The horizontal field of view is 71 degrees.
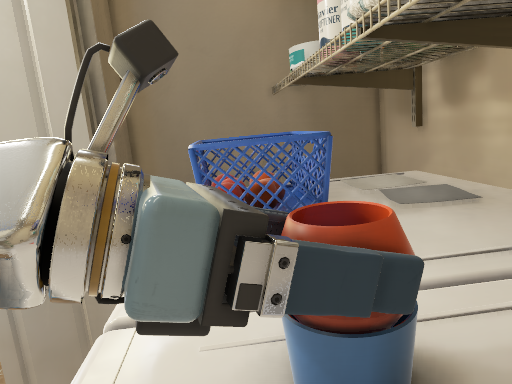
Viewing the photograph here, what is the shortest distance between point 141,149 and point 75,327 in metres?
0.658

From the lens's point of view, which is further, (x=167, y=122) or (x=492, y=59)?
(x=167, y=122)

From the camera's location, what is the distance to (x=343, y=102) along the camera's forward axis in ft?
4.715

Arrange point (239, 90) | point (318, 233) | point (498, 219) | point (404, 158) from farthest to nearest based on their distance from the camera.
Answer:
point (239, 90) > point (404, 158) > point (498, 219) > point (318, 233)

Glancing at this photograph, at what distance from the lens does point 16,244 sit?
0.411 ft

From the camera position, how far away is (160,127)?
138.2 cm

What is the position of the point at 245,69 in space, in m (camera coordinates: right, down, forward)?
(-0.040, -0.470, 1.378)

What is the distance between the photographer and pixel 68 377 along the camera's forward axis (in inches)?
46.52

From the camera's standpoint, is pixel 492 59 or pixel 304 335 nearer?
pixel 304 335

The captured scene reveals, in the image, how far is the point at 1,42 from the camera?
0.997 meters

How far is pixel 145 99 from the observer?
1359 millimetres

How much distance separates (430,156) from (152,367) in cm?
110.9

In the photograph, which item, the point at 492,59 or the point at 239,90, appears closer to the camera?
the point at 492,59

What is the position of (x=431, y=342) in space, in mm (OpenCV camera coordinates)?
(126, 108, 257)

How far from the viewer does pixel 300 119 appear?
4.695ft

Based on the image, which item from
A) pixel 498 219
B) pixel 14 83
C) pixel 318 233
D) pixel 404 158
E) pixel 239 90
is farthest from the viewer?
pixel 239 90

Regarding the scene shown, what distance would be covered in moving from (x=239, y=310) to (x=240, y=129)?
130.1 cm

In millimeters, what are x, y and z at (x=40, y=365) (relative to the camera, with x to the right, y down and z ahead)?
(-701, 564, 1168)

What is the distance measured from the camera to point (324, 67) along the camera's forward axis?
0.987 m

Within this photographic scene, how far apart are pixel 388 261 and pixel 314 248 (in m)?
0.043

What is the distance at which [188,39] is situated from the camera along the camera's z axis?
1.339 metres

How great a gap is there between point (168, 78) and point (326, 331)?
4.322ft

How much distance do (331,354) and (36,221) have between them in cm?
15.2
